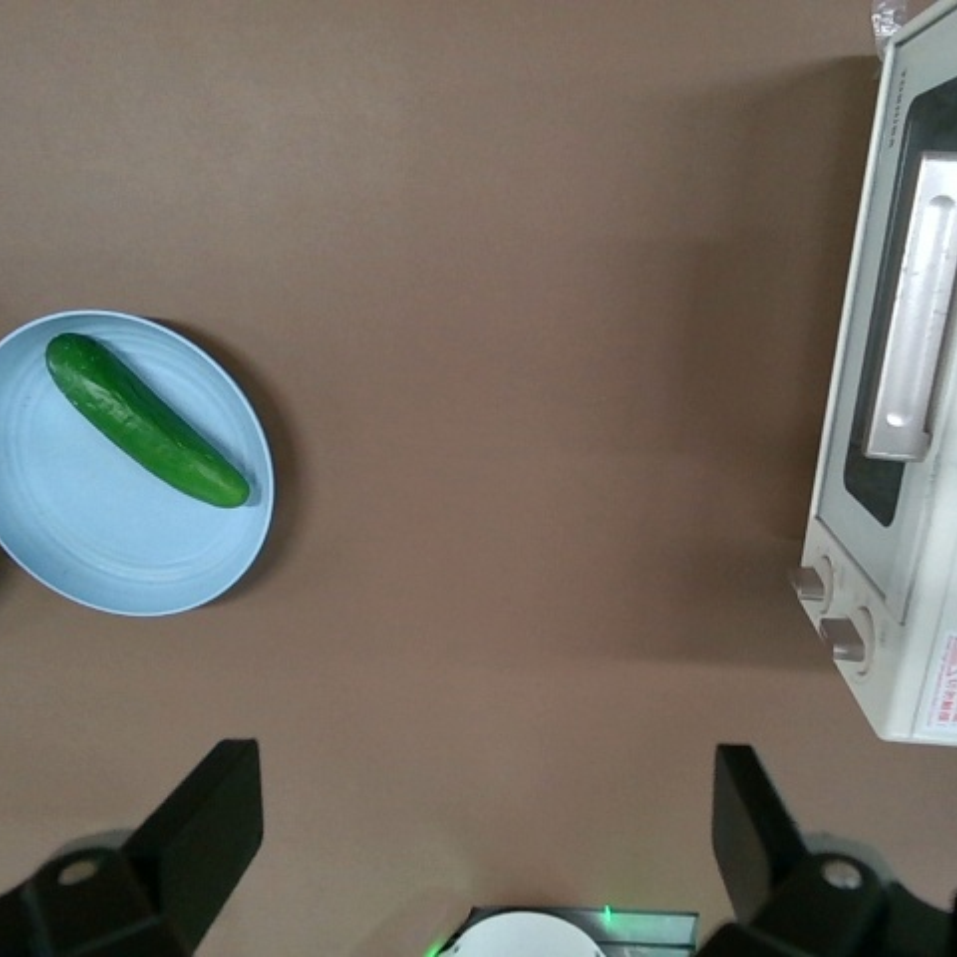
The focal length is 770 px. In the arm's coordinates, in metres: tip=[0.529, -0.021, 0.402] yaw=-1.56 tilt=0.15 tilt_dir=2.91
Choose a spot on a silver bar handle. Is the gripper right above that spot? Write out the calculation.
Silver bar handle: pixel (948, 180)
Spot straight below the gripper: (559, 399)
Gap right in the image ~ 0.170 m
Gap up in the image ~ 0.123 m
Image right, in the arm's axes = (cos(yaw), sin(yaw)) = (cos(-1.56), sin(-1.56)) = (0.011, -1.000)
Image up, in the arm's axes = (-sin(yaw), cos(yaw)) = (1.000, 0.011)
Move = gap right * image right + gap up * image up = 0.170 * (0.011, -1.000) + 0.123 * (1.000, 0.011) = (0.125, -0.169) m
New position = tip + move = (0.529, -0.021) + (0.125, -0.169) = (0.654, -0.190) m
Length of the move = sqrt(0.125**2 + (-0.169)**2) = 0.210 m
Lined up (within 0.02 m)? 0.210 >= 0.02, so no
